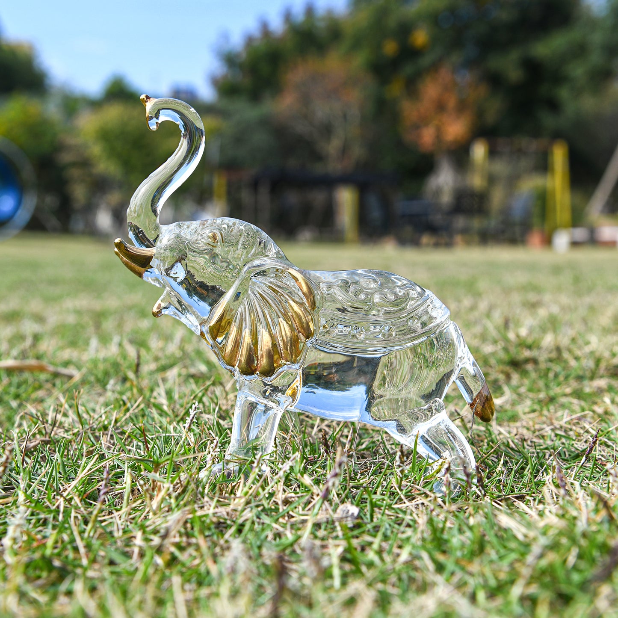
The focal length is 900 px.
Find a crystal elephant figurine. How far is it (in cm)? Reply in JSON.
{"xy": [300, 323], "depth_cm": 28.1}
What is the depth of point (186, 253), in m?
0.281
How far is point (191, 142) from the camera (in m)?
0.283
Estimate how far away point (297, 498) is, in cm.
28.4
